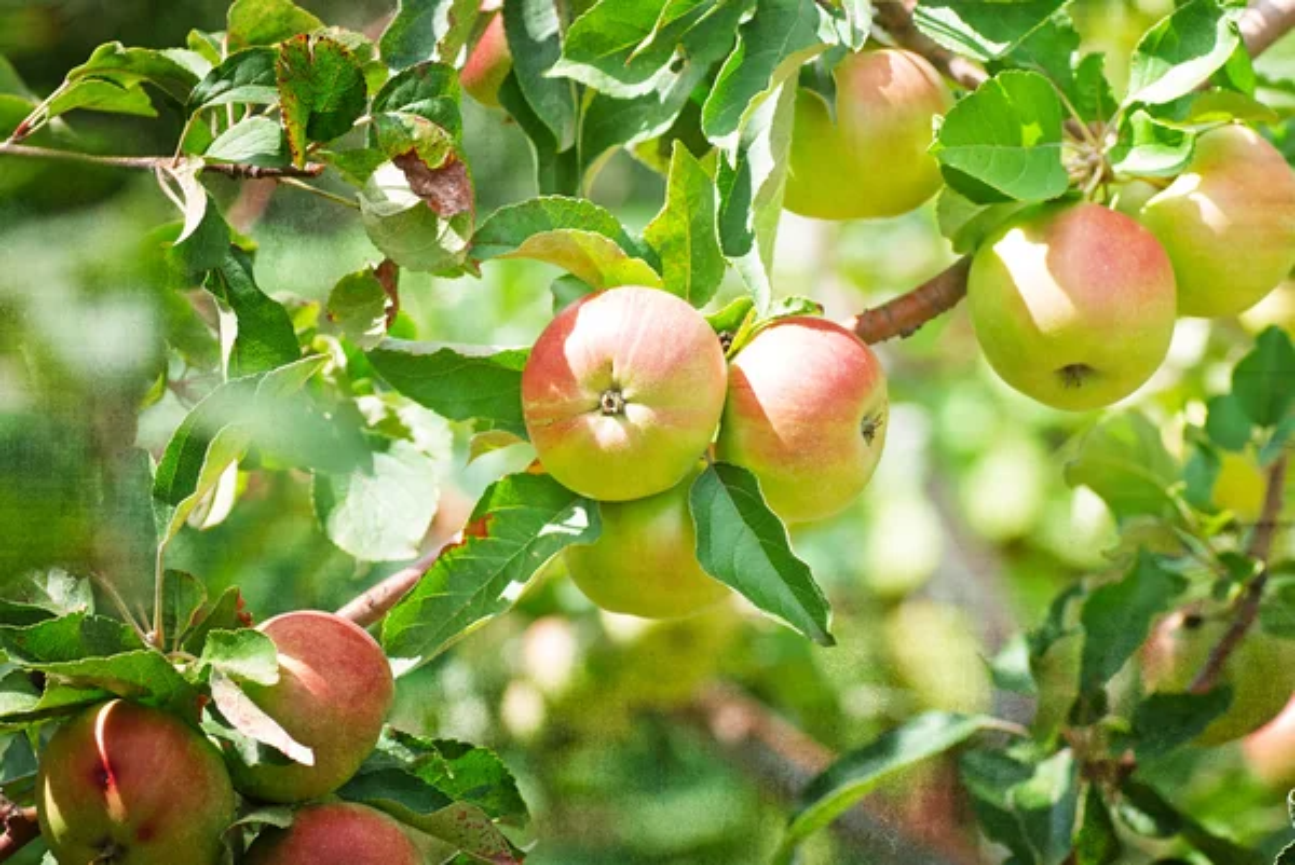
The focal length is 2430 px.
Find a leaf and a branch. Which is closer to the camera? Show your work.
Leaf: at (756, 193), depth ≈ 79.6 cm
Branch: at (1255, 585), depth ≈ 105.3 cm
Comparison: 79.6 < 105.3
Closer to the camera: leaf
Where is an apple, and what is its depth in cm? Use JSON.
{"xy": [1073, 305], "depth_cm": 82.5}
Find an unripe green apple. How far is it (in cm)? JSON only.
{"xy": [624, 393], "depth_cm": 76.8}
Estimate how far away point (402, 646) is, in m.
0.77
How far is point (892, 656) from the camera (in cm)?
116.8
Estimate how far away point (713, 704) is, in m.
1.20
